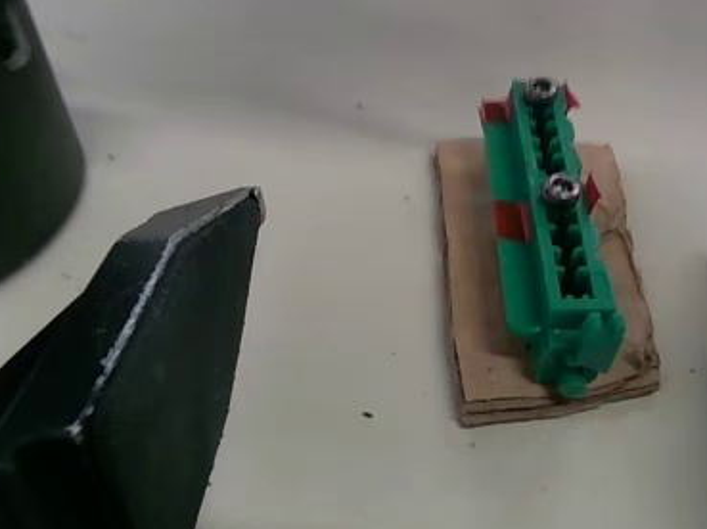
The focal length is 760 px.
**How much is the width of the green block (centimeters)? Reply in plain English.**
Looks like 1.3 centimeters.

